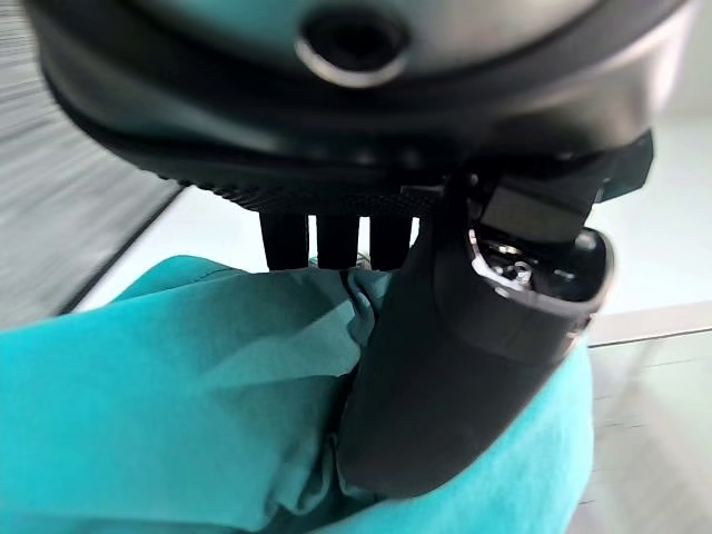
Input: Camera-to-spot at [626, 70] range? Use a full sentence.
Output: Seen from the camera, the spot at [626, 70] lies at a depth of 4.3 cm.
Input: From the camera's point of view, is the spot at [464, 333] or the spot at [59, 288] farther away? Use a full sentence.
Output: Given the spot at [59, 288] and the spot at [464, 333], the farther one from the lens is the spot at [59, 288].
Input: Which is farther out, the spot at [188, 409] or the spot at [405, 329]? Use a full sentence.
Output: Depth comparison of the spot at [188, 409] and the spot at [405, 329]: the farther is the spot at [188, 409].
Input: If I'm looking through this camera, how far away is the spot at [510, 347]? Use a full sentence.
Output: The scene depth at the spot at [510, 347] is 6.1 cm.
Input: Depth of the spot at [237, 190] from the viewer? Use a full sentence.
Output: The range from the camera to the spot at [237, 190] is 6.4 cm.
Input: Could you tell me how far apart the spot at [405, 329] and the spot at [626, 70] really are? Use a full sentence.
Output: The vector from the spot at [405, 329] to the spot at [626, 70] has a length of 5.2 cm.
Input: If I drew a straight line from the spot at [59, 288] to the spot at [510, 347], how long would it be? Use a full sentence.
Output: The spot at [59, 288] and the spot at [510, 347] are 102.3 cm apart.
